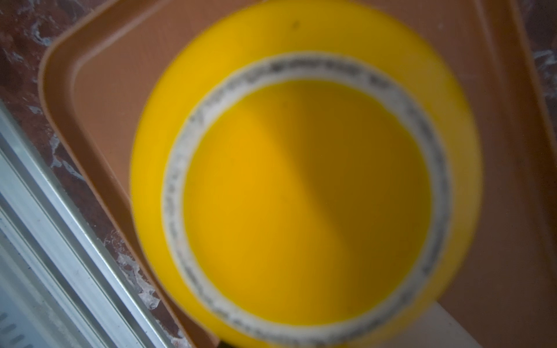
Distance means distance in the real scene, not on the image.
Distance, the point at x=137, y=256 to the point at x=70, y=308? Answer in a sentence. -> The segment joining the point at x=137, y=256 and the point at x=70, y=308 has a length of 3.6 in.
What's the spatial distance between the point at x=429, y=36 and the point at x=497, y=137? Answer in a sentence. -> In the real scene, the point at x=429, y=36 and the point at x=497, y=137 are separated by 3.0 in, point to point.
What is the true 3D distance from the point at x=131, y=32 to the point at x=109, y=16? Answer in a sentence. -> The vector from the point at x=131, y=32 to the point at x=109, y=16 has a length of 0.5 in.
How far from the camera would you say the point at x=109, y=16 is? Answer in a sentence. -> The distance from the camera to the point at x=109, y=16 is 4.6 in.
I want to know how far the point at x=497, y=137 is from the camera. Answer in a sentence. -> In camera coordinates, the point at x=497, y=137 has a depth of 5.0 in.
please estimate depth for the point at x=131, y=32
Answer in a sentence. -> In this image, the depth of the point at x=131, y=32 is roughly 4.9 in.
